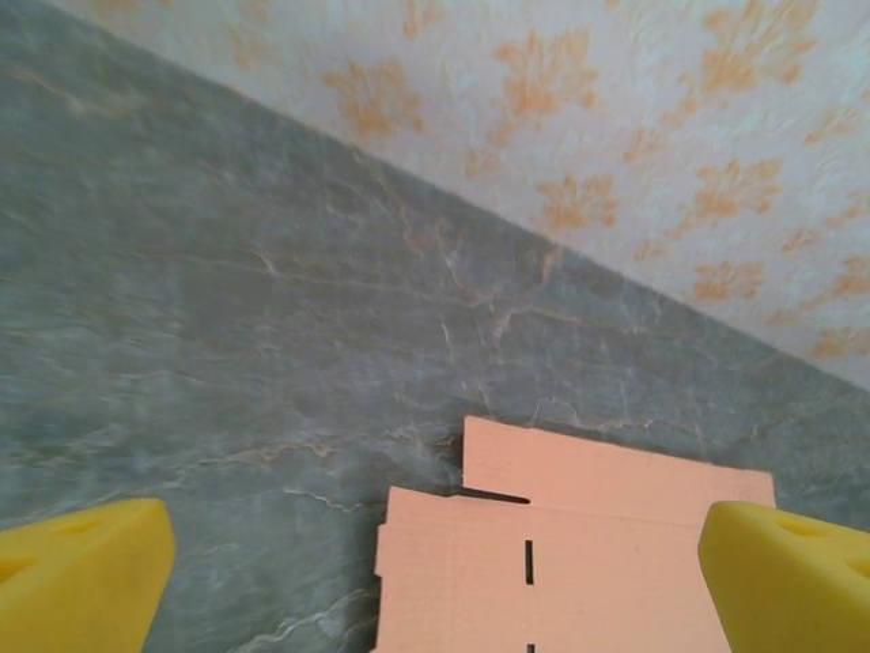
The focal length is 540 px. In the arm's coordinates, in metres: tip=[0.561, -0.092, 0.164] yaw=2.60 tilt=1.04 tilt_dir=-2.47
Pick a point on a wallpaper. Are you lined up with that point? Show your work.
Wallpaper: pixel (677, 139)
Spot straight below the gripper: (249, 574)
Offset right in the image: about 0.177 m
Offset up in the image: about 0.218 m
Image right, in the arm's axes = (cos(yaw), sin(yaw)) = (cos(2.60), sin(2.60)) = (-0.857, 0.516)
Image up, in the arm's axes = (-sin(yaw), cos(yaw)) = (-0.516, -0.857)
Move = offset right * image right + offset up * image up = 0.177 * (-0.857, 0.516) + 0.218 * (-0.516, -0.857) = (-0.264, -0.095) m
Goal = tip + move = (0.561, -0.092) + (-0.264, -0.095) = (0.297, -0.187) m
Length of the move = sqrt((-0.264)^2 + (-0.095)^2) = 0.281 m
Lined up (within 0.02 m)? 0.281 >= 0.02, so no
